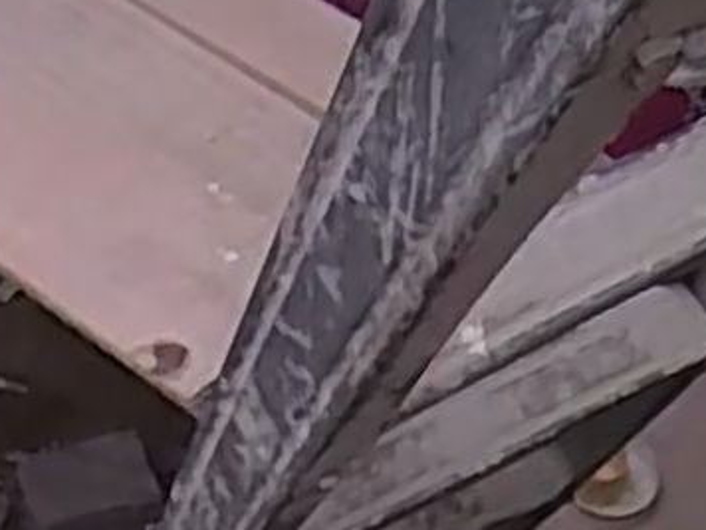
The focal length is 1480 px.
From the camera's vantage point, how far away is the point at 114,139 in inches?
40.43

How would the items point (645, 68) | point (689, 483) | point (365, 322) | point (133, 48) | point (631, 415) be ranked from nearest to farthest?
point (645, 68) < point (365, 322) < point (133, 48) < point (631, 415) < point (689, 483)

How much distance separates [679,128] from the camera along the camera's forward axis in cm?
83.1

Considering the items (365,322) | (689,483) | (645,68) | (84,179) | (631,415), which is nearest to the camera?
(645,68)

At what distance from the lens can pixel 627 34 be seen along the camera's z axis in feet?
1.174

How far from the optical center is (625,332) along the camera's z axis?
3.752 feet

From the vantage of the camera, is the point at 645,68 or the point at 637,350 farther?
the point at 637,350

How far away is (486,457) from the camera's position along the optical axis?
1.111 metres

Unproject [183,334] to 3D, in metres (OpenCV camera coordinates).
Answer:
(-0.103, 0.042, 0.907)

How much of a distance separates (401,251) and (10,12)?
0.673 metres

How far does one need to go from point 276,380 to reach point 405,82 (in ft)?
0.824

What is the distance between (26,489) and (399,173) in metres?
1.831

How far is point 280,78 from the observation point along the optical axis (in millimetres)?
1086

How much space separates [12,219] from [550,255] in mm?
382

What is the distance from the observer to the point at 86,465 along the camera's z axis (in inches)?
86.91

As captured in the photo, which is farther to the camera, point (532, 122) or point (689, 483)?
point (689, 483)

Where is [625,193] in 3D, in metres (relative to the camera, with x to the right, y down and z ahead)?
(0.148, -0.039, 0.799)

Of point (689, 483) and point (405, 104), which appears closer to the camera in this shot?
point (405, 104)

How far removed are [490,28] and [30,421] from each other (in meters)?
1.954

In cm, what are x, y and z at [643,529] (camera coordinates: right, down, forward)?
(45.4, 41.2, 231.6)

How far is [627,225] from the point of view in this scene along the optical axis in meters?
0.787

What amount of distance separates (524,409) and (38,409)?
128.7cm

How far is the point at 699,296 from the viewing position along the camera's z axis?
114.1cm
